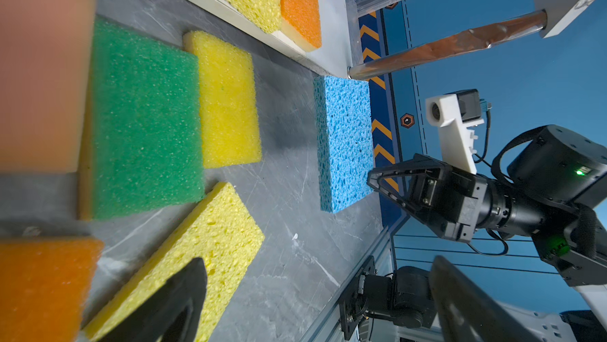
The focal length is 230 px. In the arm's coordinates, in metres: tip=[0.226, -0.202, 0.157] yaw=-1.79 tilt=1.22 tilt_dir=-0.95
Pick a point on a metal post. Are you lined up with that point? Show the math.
Metal post: at (476, 39)
Where the gripper would land if lowered straight down: (132, 251)
Gap right in the picture ~ 0.253 m
Gap up in the picture ~ 0.243 m
Picture right, in the arm's axes = (cos(yaw), sin(yaw)) = (cos(-1.79), sin(-1.79)) = (-0.217, -0.976)
Picture up, in the arm's axes = (-sin(yaw), cos(yaw)) = (0.976, -0.217)
Move = gap right * picture right + gap up * picture up = 0.253 * (-0.217, -0.976) + 0.243 * (0.976, -0.217) = (0.182, -0.300) m
New position = tip + move = (0.226, -0.202) + (0.182, -0.300) = (0.408, -0.502) m
Length of the move = sqrt(0.182**2 + (-0.300)**2) = 0.351 m
Lined up (within 0.02 m)? 0.351 >= 0.02, so no
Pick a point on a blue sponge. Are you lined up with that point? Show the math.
Blue sponge: at (342, 102)
Where the gripper would land if lowered straight down: (132, 251)
Gap right in the picture ~ 0.101 m
Gap up in the picture ~ 0.122 m
Picture right, in the arm's axes = (cos(yaw), sin(yaw)) = (cos(-1.79), sin(-1.79)) = (-0.217, -0.976)
Picture up, in the arm's axes = (-sin(yaw), cos(yaw)) = (0.976, -0.217)
Move = gap right * picture right + gap up * picture up = 0.101 * (-0.217, -0.976) + 0.122 * (0.976, -0.217) = (0.097, -0.125) m
New position = tip + move = (0.226, -0.202) + (0.097, -0.125) = (0.323, -0.327) m
Length of the move = sqrt(0.097**2 + (-0.125)**2) = 0.158 m
Lined up (within 0.02 m)? 0.158 >= 0.02, so no
